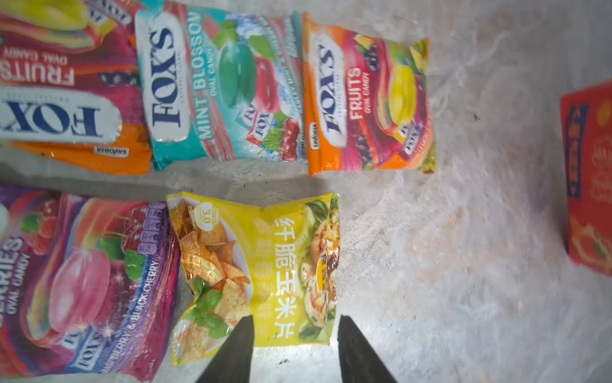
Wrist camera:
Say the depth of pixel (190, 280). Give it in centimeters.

16.1 centimeters

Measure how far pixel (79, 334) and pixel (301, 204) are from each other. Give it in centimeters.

17.5 centimeters

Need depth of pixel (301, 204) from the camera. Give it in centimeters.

17.6 centimeters

